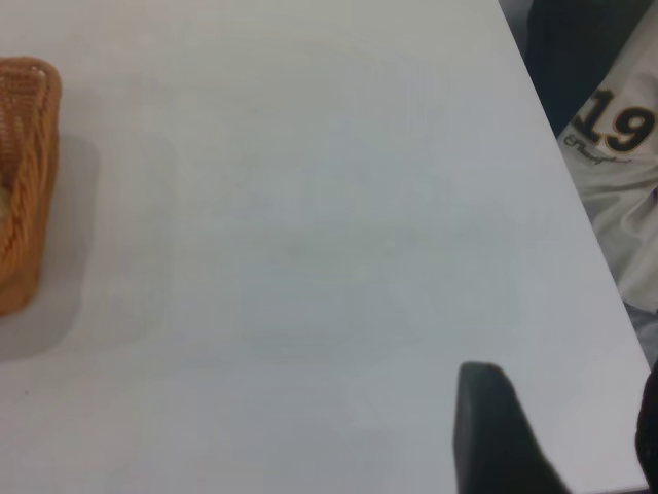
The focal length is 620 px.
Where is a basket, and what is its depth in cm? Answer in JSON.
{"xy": [31, 84], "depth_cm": 46.5}
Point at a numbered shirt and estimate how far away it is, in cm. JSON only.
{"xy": [609, 144], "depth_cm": 63.2}
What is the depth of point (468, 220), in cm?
52.0
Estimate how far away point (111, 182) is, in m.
0.52
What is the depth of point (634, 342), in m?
0.47
